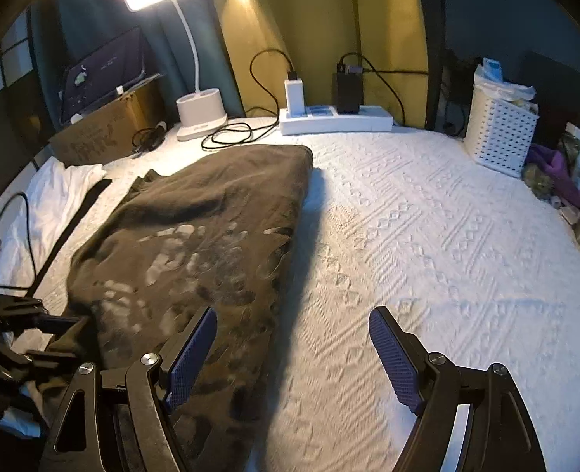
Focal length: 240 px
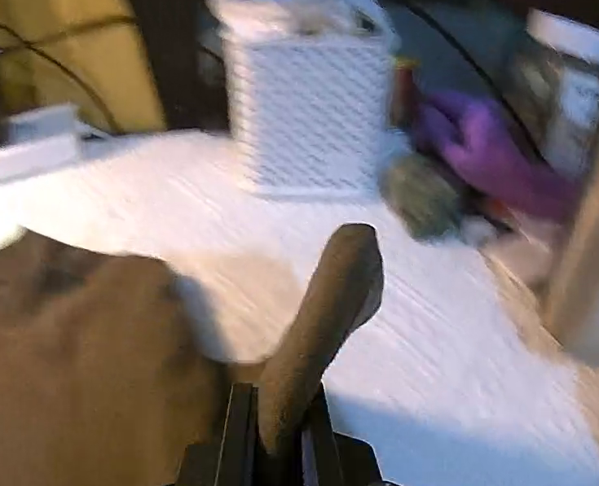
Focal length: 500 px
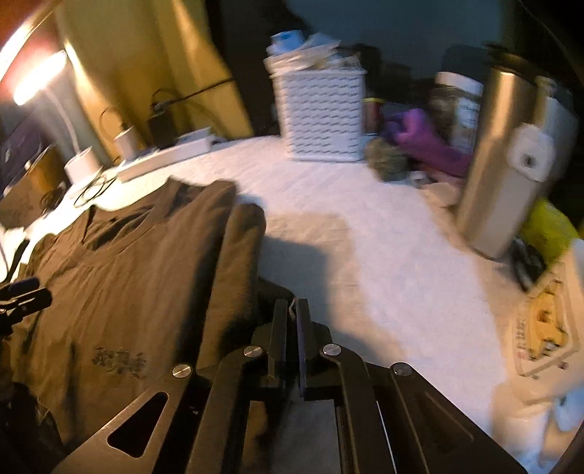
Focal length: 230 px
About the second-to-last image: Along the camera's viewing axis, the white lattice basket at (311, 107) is 0.299 m out.
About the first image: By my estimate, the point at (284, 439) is 0.104 m from the camera.
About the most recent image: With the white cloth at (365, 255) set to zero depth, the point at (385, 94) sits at 0.230 m.
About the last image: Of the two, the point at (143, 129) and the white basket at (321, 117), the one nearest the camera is the white basket at (321, 117).
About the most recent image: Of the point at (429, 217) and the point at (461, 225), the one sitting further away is the point at (429, 217).
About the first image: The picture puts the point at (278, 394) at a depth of 0.125 m.
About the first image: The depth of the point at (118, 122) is 0.346 m.
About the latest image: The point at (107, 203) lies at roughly 0.271 m from the camera.
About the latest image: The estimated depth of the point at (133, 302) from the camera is 0.144 m.
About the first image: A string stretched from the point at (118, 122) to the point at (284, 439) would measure 0.543 m.
